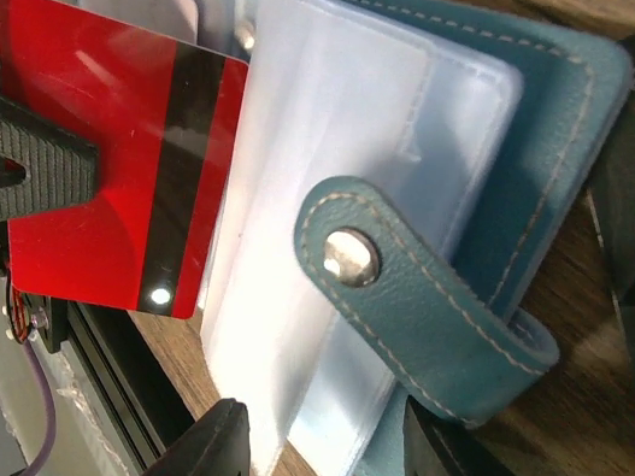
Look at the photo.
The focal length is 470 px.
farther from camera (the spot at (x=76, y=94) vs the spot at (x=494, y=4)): the spot at (x=76, y=94)
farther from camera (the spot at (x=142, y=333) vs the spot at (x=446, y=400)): the spot at (x=142, y=333)
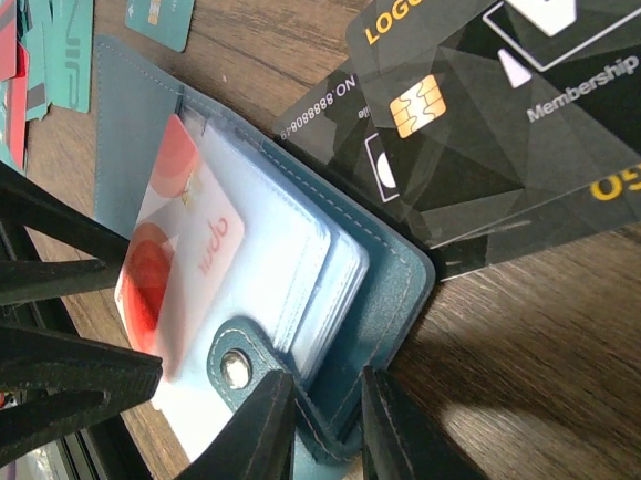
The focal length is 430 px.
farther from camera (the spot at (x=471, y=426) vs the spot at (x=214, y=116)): the spot at (x=214, y=116)
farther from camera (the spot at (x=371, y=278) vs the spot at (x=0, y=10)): the spot at (x=0, y=10)
